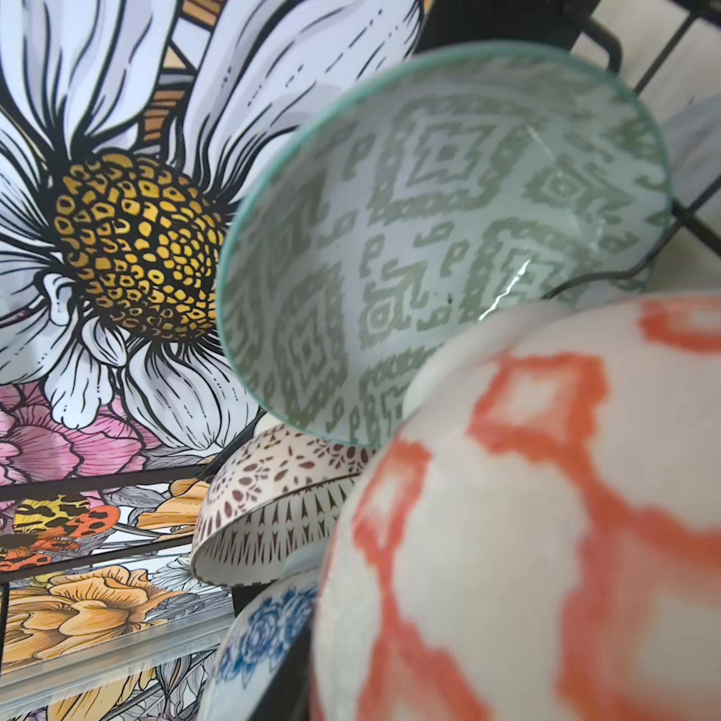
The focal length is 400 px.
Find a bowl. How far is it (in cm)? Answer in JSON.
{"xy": [474, 181], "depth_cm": 13.1}
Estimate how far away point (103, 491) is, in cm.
32.6
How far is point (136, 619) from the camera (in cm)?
56.3
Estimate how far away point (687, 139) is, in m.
0.12
